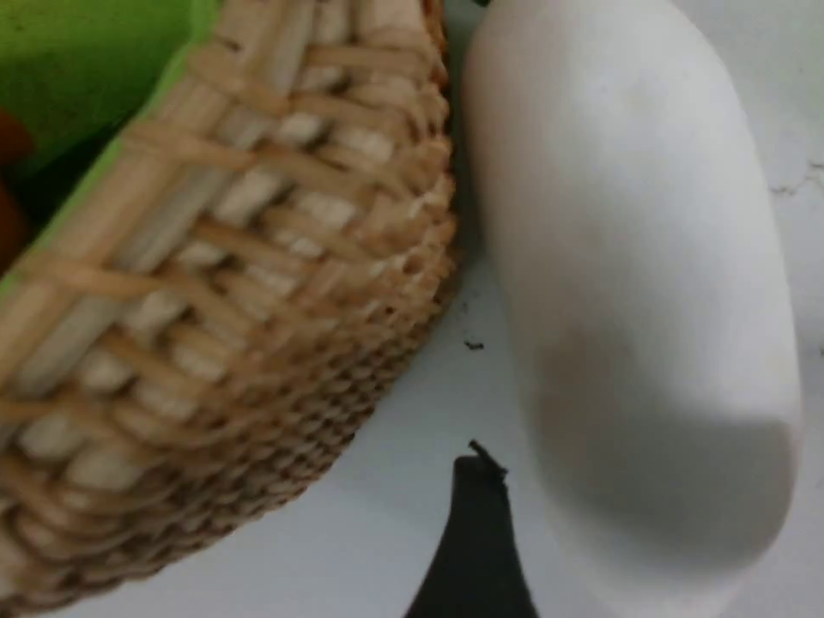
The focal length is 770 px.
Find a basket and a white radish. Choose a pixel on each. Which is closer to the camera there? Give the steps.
Basket: pixel (217, 301), depth ≈ 7.2 cm
White radish: pixel (629, 301), depth ≈ 12.4 cm
Compare the depths: 7.2 < 12.4
Closer to the camera: basket
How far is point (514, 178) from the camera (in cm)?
13.3
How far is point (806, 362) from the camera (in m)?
0.17
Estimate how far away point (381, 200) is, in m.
0.08
